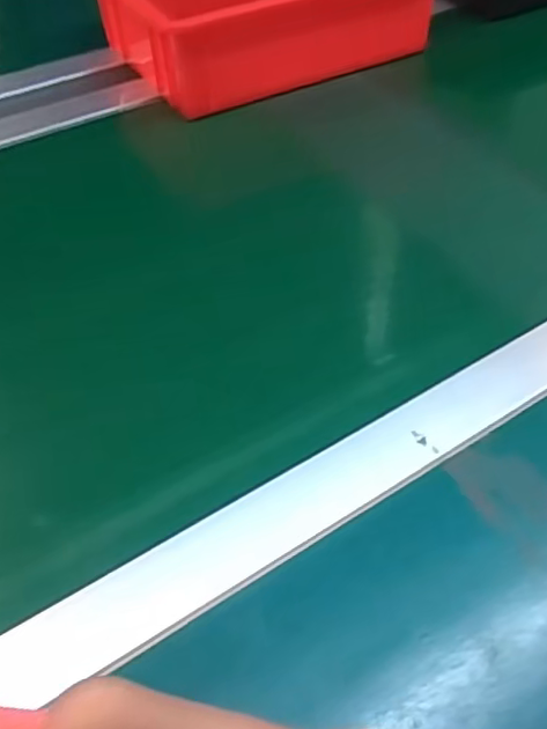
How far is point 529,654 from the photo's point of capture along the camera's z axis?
28.4 cm

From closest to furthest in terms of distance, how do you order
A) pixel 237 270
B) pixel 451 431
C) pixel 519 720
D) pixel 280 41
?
pixel 519 720 < pixel 451 431 < pixel 280 41 < pixel 237 270

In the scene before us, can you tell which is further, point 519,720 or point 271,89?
point 271,89

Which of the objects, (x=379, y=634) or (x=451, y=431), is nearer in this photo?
(x=379, y=634)

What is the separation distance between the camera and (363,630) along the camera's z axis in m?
0.291

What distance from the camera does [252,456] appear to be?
664mm

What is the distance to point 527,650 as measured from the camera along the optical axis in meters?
0.284

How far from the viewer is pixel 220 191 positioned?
26.38 inches

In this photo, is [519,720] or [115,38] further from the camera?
[115,38]

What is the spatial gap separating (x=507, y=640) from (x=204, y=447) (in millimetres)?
405

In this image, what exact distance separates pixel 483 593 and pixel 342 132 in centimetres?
49.8

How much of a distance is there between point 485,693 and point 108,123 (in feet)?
1.805

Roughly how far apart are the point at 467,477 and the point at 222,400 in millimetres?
355

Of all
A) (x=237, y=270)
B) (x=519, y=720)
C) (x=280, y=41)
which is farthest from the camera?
(x=237, y=270)

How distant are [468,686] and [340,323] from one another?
1.458 feet

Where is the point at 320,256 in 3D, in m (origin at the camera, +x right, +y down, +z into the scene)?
(0.049, -0.110, 0.688)

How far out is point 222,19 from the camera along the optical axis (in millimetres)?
564

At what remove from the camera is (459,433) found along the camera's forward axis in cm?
36.4

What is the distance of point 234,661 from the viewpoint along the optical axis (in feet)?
0.921

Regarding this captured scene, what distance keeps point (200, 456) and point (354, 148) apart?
33.9cm

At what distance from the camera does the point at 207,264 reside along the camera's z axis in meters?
0.675

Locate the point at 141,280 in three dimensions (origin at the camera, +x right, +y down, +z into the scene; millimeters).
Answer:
(-126, -80, 651)

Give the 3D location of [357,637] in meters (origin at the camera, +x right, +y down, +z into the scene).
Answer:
(0.037, 0.118, 0.289)
